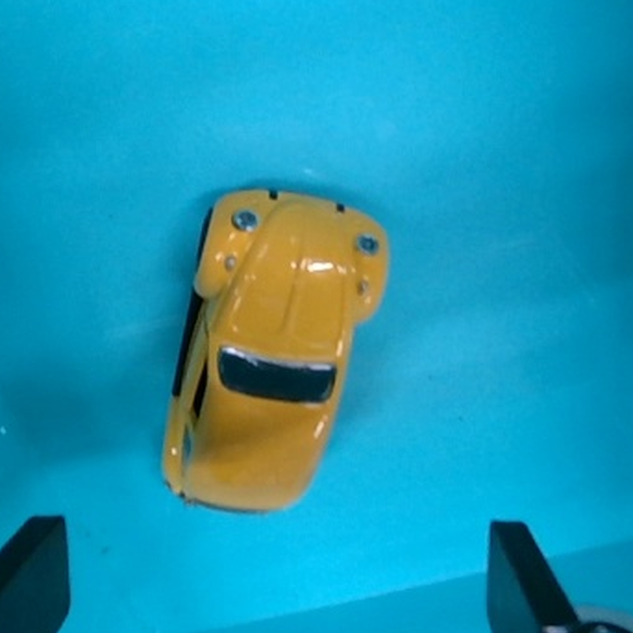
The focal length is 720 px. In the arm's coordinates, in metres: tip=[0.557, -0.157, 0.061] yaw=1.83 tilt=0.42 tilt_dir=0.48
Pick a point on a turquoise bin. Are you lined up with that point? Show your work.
Turquoise bin: at (606, 62)
Going straight down, the gripper lands at: (278, 446)
Error right in the image ≈ 0.087 m
Error up in the image ≈ 0.091 m
Image right, in the arm's axes = (cos(yaw), sin(yaw)) = (cos(1.83), sin(1.83)) = (-0.256, 0.967)
Image up, in the arm's axes = (-sin(yaw), cos(yaw)) = (-0.967, -0.256)
Move = error right × image right + error up × image up = 0.087 × (-0.256, 0.967) + 0.091 × (-0.967, -0.256) = (-0.110, 0.061) m
New position = tip + move = (0.557, -0.157) + (-0.110, 0.061) = (0.447, -0.096) m
Distance to move = √((-0.110)² + 0.061²) = 0.126 m
Lined up (within 0.02 m)? 0.126 ≥ 0.02, so no
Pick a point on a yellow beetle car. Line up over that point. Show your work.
Yellow beetle car: at (293, 265)
Going straight down, the gripper lands at: (278, 446)
Error right in the image ≈ 0.007 m
Error up in the image ≈ 0.048 m
Image right, in the arm's axes = (cos(yaw), sin(yaw)) = (cos(1.83), sin(1.83)) = (-0.256, 0.967)
Image up, in the arm's axes = (-sin(yaw), cos(yaw)) = (-0.967, -0.256)
Move = error right × image right + error up × image up = 0.007 × (-0.256, 0.967) + 0.048 × (-0.967, -0.256) = (-0.048, -0.006) m
New position = tip + move = (0.557, -0.157) + (-0.048, -0.006) = (0.509, -0.163) m
Distance to move = √((-0.048)² + (-0.006)²) = 0.048 m
Lined up before the move (within 0.02 m)? 0.048 ≥ 0.02, so no
